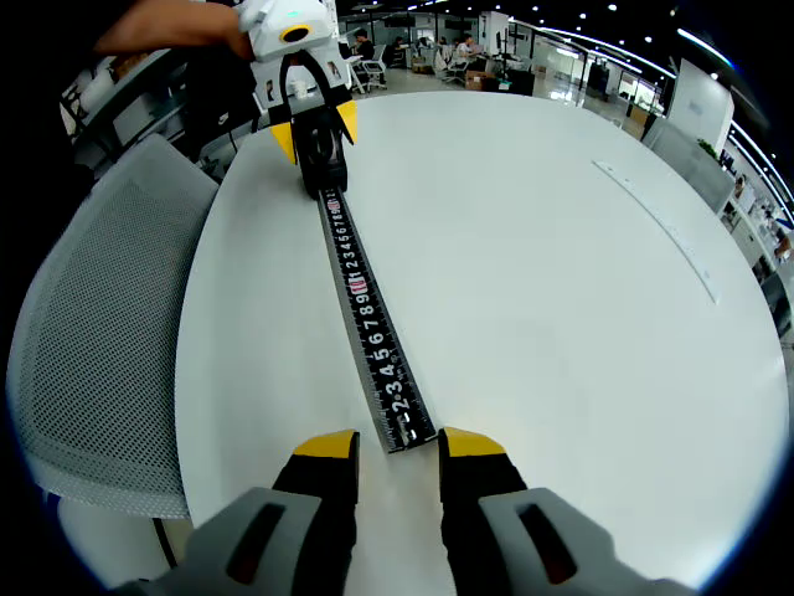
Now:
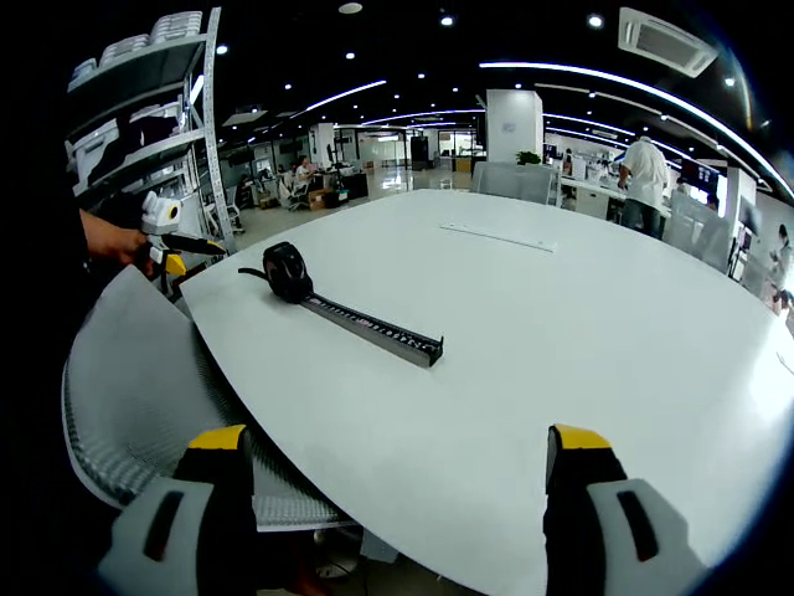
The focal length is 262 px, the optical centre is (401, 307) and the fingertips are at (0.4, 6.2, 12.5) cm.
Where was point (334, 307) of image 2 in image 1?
[346, 229]
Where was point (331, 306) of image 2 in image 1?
[344, 225]
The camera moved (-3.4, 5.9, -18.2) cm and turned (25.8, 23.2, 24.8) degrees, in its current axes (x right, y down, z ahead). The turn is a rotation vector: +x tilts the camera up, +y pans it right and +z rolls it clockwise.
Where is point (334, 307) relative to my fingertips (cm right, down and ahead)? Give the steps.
In image 1: (346, 229)
Lens distortion: small
With the camera's turn undone = (346, 229) rotated by (-25.8, -23.2, -24.8) degrees = (213, 407)
Shift in x = 213 − 334 = -121 px
Pixels from centre = 213 − 401 = -188 px
Depth = (focal length × move right − pixels from centre × move ahead) / shift = (262 × (-3.4) − (-188) × (-18.2)) / (-121) = (-890.8 − 3421.6) / (-121) = -4312.4 / (-121) = 35.6 cm
Right of the camera ≈ -9.4 cm
Down from the camera ≈ 0.0 cm
Offset = (right, down, depth) − fingertips = (-9.4, 0.0, 35.6) − (0.4, 6.2, 12.5) = (-9.8, -6.2, 23.1) cm
Between the fingers? no
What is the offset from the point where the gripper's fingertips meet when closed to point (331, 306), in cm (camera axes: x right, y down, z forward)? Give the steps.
In image 1: (344, 225)
Lens distortion: small
With the camera's turn undone = (344, 225) rotated by (-25.8, -23.2, -24.8) degrees = (209, 404)
Shift in x = 209 − 331 = -122 px
Pixels from centre = 209 − 401 = -192 px
Depth = (focal length × move right − pixels from centre × move ahead) / shift = (262 × (-3.4) − (-192) × (-18.2)) / (-122) = (-890.8 − 3494.4) / (-122) = -4385.2 / (-122) = 35.9 cm
Right of the camera ≈ -9.8 cm
Down from the camera ≈ -0.1 cm
Offset = (right, down, depth) − fingertips = (-9.8, -0.1, 35.9) − (0.4, 6.2, 12.5) = (-10.2, -6.3, 23.4) cm
Between the fingers? no
